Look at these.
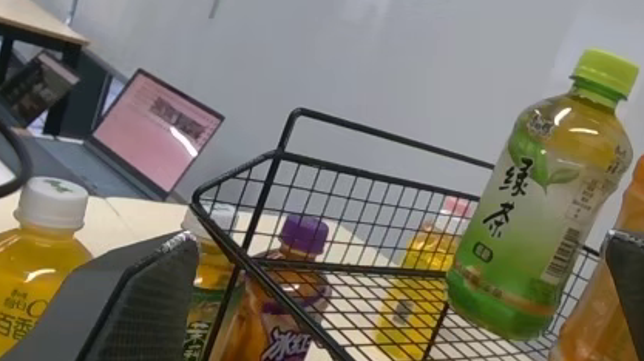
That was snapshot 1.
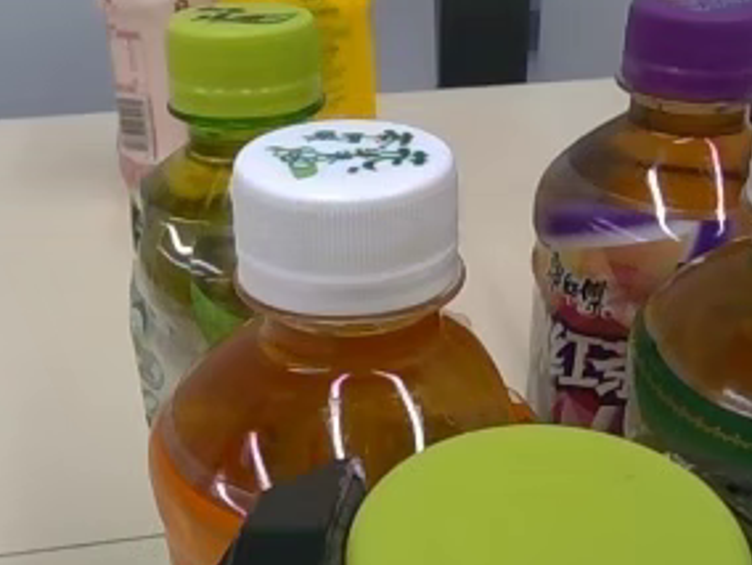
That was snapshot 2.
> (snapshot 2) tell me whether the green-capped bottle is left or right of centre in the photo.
left
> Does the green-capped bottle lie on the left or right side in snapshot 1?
right
